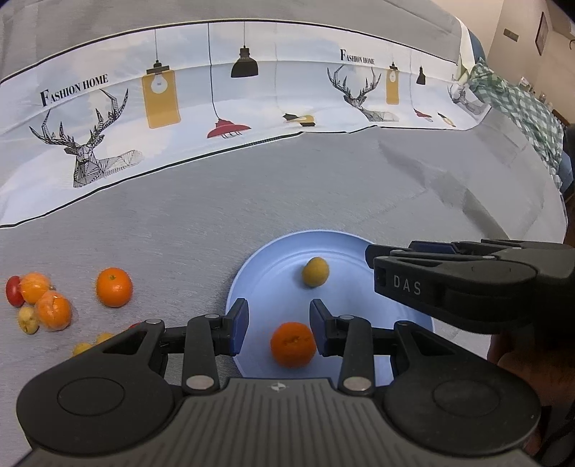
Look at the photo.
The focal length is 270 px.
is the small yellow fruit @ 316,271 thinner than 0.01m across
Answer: no
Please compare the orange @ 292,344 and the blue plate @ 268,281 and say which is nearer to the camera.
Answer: the orange
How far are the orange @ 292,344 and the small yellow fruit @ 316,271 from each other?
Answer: approximately 0.081m
